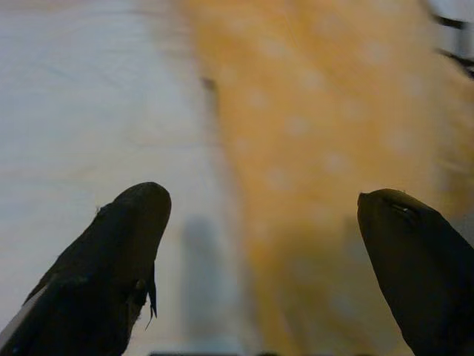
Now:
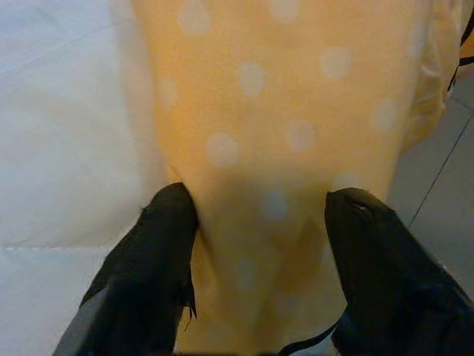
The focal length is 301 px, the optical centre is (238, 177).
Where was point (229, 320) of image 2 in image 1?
out of view
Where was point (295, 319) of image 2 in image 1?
out of view
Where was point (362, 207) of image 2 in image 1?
on the gripper
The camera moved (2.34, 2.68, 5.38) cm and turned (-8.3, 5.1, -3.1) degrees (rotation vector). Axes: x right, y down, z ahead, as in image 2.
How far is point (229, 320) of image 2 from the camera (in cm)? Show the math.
In image 1: out of view, so can't triangulate
Depth by eye ≈ 11.0 cm
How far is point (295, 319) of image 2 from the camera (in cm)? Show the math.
In image 1: out of view, so can't triangulate
Depth by eye ≈ 12.1 cm
